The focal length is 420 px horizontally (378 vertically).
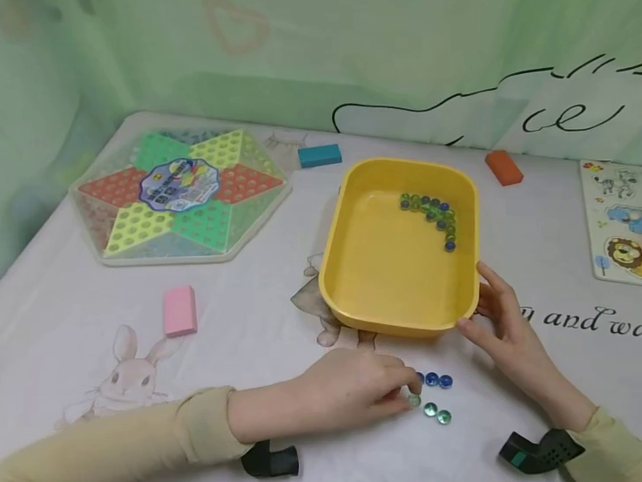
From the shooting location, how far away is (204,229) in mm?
546

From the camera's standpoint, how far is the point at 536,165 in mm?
594

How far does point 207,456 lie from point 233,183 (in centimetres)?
37.9

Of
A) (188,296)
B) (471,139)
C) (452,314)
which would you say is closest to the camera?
(452,314)

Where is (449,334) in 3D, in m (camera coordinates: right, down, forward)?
(0.139, 0.113, 0.438)

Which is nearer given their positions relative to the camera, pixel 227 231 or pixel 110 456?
pixel 110 456

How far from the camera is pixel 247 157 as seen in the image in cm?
61.7

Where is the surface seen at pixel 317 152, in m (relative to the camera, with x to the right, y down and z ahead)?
(-0.005, -0.145, 0.626)

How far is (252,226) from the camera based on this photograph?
0.549 m

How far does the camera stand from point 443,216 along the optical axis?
53.1cm

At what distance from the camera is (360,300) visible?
0.465m

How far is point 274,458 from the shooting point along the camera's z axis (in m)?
0.355

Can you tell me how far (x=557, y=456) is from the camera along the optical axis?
326mm

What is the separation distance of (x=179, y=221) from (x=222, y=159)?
123 mm

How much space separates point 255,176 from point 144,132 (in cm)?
20.7

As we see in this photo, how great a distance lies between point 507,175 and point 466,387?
32.8 cm

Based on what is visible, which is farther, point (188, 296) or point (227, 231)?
point (227, 231)

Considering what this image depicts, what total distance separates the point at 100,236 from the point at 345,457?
16.04 inches

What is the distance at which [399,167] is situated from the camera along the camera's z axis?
0.526 meters

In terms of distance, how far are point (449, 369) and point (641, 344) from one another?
220 millimetres

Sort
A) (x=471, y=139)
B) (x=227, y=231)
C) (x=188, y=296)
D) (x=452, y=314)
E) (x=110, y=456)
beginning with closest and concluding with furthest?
(x=110, y=456) < (x=452, y=314) < (x=188, y=296) < (x=227, y=231) < (x=471, y=139)

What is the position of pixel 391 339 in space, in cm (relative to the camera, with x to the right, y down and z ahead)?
(7.7, 11.8, 44.5)

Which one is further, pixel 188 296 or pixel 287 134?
pixel 287 134
